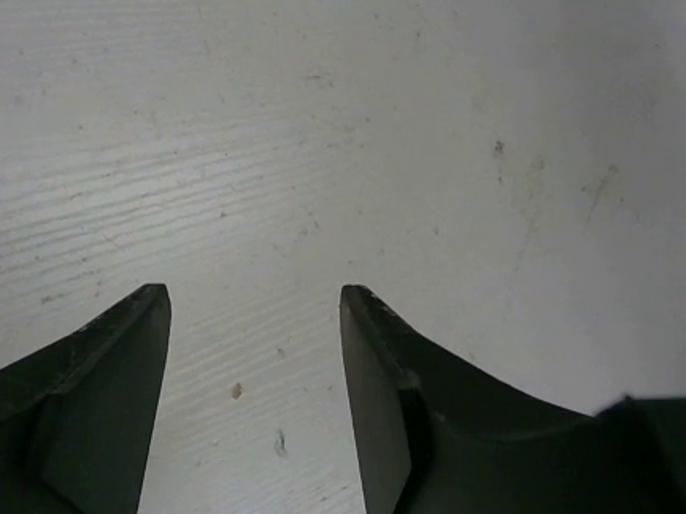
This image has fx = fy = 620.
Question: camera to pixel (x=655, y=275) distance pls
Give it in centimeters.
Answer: 40.4

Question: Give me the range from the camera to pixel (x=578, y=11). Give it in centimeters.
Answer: 41.5

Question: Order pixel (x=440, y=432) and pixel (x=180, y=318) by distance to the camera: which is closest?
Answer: pixel (x=440, y=432)

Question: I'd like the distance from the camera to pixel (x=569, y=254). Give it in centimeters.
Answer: 36.2

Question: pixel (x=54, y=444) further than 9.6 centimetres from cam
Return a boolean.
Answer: False

